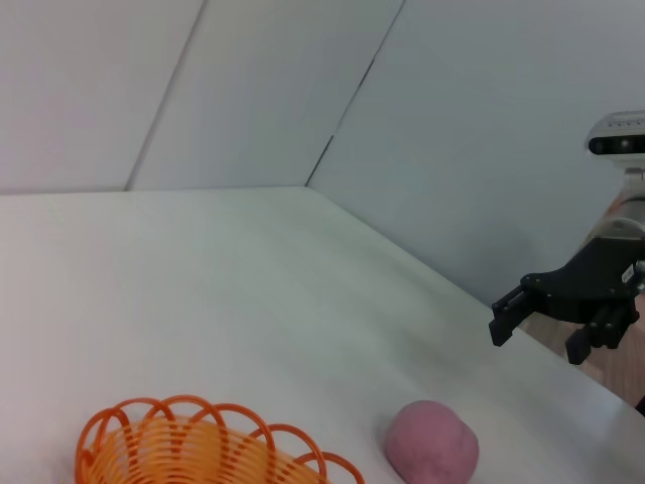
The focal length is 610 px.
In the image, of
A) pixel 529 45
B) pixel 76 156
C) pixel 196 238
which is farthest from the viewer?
pixel 529 45

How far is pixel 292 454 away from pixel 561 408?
0.384 m

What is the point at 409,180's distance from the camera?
2.822ft

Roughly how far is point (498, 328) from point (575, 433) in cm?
22.4

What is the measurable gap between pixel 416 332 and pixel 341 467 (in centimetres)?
26.8

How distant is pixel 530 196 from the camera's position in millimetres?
792

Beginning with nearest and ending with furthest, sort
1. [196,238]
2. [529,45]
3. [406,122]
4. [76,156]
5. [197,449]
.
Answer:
1. [197,449]
2. [76,156]
3. [196,238]
4. [529,45]
5. [406,122]

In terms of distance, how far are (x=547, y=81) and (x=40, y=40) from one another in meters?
0.580

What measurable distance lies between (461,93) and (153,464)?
0.648m

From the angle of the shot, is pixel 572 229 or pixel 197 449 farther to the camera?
pixel 572 229

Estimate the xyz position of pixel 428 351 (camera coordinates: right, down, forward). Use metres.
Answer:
(0.113, 0.107, 0.616)

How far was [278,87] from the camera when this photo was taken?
2.310ft

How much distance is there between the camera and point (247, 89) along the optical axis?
25.93 inches

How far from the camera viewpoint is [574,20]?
0.735 m

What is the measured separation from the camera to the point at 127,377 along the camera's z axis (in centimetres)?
37.2

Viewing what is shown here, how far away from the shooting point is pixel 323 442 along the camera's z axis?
40.7 cm

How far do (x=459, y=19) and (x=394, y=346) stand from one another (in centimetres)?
45.1

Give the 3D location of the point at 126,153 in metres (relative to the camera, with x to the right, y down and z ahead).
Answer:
(-0.175, -0.084, 0.570)

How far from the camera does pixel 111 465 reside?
283 millimetres

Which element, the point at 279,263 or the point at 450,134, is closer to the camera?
the point at 279,263

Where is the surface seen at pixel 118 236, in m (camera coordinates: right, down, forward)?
(-0.165, -0.007, 0.517)

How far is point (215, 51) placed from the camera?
1.908 feet
